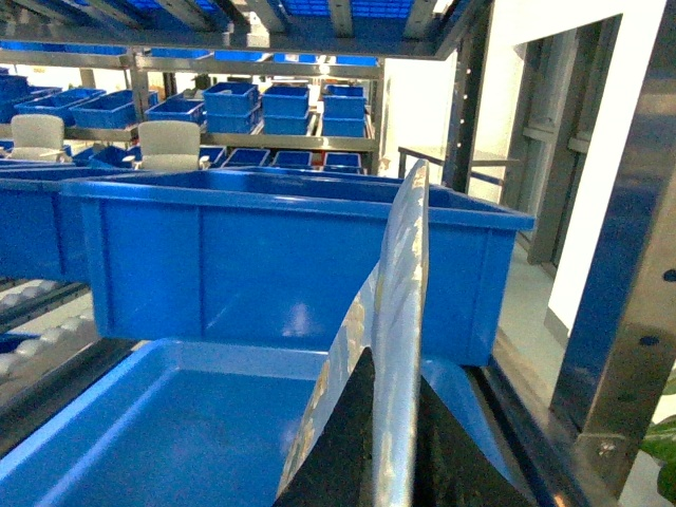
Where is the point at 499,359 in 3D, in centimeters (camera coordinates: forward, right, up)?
(45.8, 16.4, -10.6)

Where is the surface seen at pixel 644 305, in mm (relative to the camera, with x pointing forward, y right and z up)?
(278, 195, -29)

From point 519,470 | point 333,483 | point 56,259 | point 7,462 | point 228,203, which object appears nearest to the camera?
point 333,483

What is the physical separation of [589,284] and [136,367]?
0.397 meters

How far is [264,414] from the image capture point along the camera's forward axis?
38.0 centimetres

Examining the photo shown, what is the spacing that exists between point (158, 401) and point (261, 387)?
0.094 meters

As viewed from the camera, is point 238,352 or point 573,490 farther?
point 238,352

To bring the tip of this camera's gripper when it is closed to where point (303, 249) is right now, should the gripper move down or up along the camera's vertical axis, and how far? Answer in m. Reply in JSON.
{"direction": "up", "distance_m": 0.035}

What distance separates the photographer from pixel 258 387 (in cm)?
42.0

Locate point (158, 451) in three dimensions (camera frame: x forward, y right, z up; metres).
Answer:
(0.328, -0.147, -0.148)

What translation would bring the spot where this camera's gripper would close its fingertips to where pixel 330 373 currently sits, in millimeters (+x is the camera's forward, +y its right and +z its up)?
(47, -15, -16)

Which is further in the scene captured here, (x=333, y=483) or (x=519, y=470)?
(x=519, y=470)

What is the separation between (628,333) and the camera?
0.287 meters

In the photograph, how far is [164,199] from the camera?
0.406 meters

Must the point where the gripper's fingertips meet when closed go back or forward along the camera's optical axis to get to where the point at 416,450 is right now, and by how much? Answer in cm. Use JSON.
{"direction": "back", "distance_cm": 3.0}

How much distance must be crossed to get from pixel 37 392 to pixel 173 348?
0.119 metres

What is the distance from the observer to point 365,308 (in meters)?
0.136

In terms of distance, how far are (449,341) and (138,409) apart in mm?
310

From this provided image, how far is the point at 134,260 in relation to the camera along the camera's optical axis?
43.3cm

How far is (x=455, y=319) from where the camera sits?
45.0 centimetres

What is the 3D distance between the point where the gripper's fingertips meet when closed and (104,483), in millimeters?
296

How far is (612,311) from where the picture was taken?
29.1cm

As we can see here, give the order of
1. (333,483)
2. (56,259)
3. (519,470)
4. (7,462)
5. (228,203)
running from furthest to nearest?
(56,259) > (228,203) > (519,470) > (7,462) > (333,483)

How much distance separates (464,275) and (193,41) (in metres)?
0.847

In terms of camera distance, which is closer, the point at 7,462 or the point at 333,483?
the point at 333,483

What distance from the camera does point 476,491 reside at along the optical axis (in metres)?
0.061

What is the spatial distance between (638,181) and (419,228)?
0.250 meters
